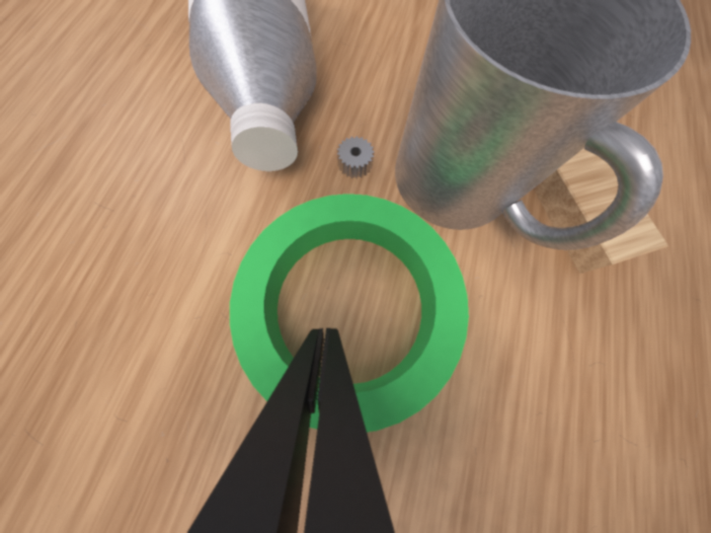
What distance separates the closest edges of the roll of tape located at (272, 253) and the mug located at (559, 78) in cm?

1.4

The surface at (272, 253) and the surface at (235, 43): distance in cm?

9.2

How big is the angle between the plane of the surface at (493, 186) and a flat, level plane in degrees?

89

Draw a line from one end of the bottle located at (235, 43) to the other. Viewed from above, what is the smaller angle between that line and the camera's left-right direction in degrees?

80

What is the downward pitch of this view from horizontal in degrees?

74

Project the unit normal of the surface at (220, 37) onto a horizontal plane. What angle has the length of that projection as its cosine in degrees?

55

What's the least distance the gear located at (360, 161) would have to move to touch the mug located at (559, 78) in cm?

1.4

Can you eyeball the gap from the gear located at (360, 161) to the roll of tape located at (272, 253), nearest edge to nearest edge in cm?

2.5

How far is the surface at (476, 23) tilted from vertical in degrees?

1

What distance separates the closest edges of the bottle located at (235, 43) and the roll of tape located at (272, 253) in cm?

2.5

